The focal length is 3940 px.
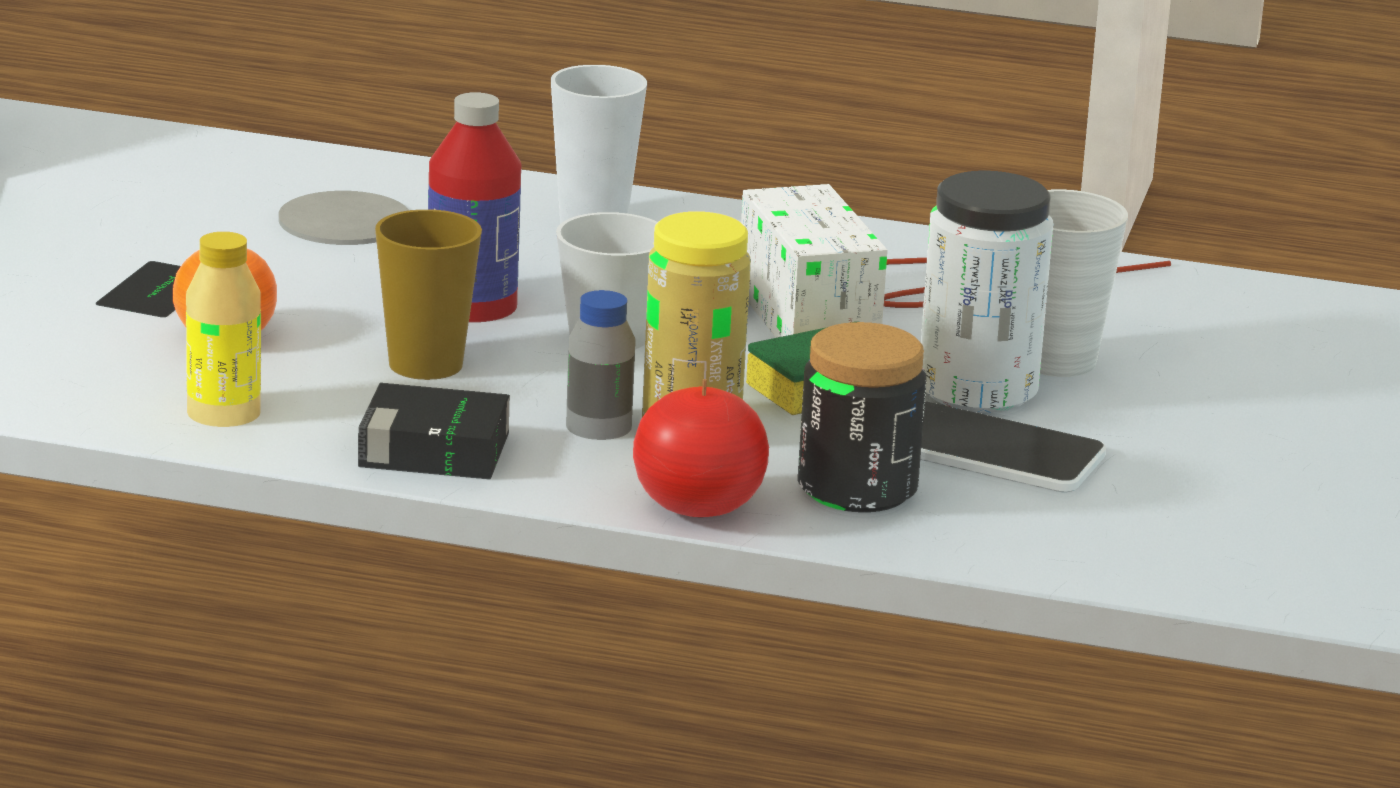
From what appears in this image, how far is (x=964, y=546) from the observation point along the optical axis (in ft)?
7.94

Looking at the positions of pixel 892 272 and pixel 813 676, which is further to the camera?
pixel 813 676

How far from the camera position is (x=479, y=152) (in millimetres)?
2660

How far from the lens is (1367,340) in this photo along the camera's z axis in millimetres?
2744

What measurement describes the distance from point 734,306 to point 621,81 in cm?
40.5

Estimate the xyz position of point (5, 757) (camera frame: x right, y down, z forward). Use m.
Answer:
(-0.589, 0.308, 3.345)

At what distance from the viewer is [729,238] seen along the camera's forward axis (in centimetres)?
248.6

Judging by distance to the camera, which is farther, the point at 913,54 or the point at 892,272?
the point at 913,54

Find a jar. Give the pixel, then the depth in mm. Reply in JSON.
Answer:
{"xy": [696, 305], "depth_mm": 2487}

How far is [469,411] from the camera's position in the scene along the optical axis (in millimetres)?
2498

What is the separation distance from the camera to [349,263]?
109.64 inches

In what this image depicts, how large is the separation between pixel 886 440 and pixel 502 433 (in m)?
0.25

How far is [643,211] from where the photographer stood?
290.1cm

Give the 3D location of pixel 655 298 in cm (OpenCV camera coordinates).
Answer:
(-2.8, -6.1, 250.2)

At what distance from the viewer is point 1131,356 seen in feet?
8.86

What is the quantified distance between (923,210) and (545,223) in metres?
1.77

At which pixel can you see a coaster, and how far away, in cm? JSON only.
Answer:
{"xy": [337, 216], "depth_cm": 285.4}

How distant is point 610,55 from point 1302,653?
110.32 inches

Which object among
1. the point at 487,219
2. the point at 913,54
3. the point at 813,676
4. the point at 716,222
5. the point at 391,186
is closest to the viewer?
the point at 716,222
